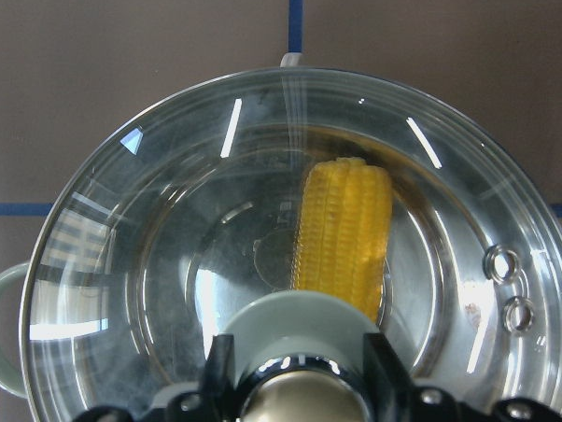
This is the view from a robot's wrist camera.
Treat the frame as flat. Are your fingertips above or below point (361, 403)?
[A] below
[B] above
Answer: [B] above
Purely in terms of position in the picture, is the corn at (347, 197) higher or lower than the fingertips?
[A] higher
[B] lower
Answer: [A] higher
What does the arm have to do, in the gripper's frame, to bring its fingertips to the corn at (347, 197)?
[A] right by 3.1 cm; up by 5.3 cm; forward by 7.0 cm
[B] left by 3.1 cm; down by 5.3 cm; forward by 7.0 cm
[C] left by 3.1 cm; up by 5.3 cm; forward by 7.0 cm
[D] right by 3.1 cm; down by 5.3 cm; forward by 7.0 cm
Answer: [A] right by 3.1 cm; up by 5.3 cm; forward by 7.0 cm
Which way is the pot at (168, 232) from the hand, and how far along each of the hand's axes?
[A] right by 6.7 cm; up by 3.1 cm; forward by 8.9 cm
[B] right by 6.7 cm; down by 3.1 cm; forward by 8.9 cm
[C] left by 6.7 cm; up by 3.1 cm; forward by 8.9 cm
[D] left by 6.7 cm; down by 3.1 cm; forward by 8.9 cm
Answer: [C] left by 6.7 cm; up by 3.1 cm; forward by 8.9 cm
